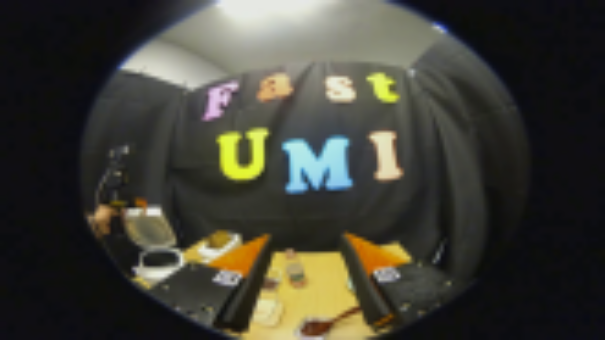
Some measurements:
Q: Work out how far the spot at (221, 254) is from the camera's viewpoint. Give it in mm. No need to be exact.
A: It's roughly 405 millimetres from the lens.
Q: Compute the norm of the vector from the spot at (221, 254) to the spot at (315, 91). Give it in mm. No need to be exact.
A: Around 1025 millimetres.
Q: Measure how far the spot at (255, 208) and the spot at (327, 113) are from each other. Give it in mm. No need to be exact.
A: Best guess: 706 millimetres.
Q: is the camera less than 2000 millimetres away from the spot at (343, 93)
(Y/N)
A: Y.
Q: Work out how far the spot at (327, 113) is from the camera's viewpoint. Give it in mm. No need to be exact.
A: Its depth is about 773 millimetres.
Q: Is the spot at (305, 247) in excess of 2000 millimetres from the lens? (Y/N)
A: N.
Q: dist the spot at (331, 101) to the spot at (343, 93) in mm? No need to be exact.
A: Around 105 millimetres.
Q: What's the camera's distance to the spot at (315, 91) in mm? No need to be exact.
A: 788 millimetres, roughly.
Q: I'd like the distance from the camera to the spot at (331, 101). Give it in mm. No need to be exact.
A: That's 774 millimetres.
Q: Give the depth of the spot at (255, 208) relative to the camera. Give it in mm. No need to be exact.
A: Somewhere near 777 millimetres.
